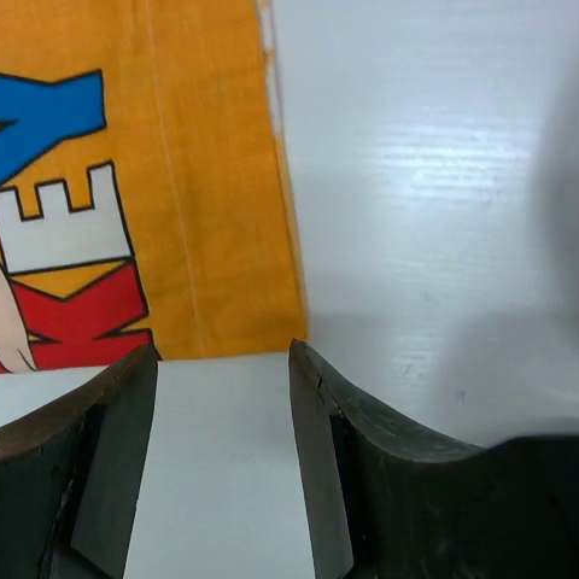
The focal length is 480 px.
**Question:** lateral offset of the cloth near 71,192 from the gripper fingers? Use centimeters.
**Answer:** left 6.9cm

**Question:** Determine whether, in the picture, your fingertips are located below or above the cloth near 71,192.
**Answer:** below

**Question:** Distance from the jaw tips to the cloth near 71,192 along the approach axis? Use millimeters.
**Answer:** approximately 91mm

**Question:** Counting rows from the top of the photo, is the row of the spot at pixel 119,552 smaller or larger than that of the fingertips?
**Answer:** larger

